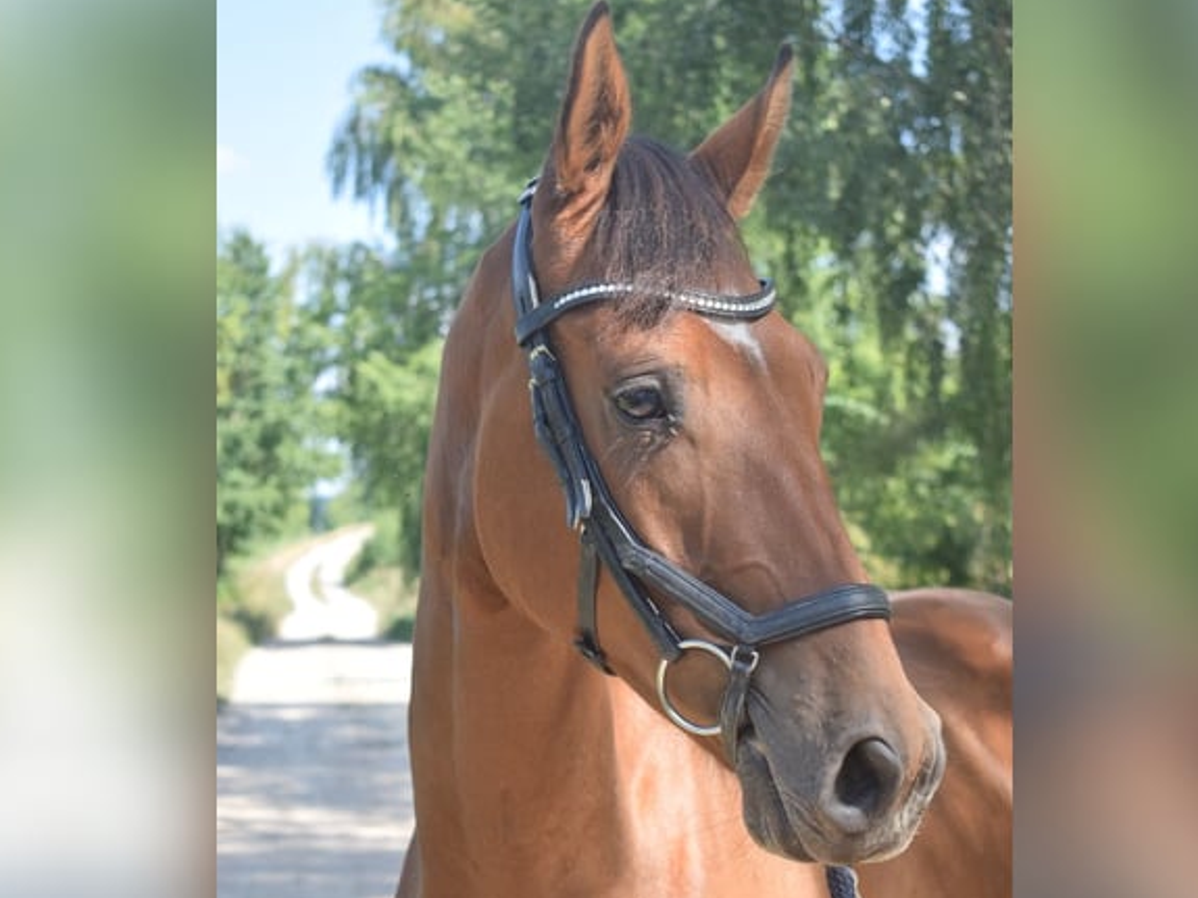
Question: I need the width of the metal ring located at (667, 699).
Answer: 8 centimetres

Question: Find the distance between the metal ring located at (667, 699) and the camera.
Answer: 197 centimetres

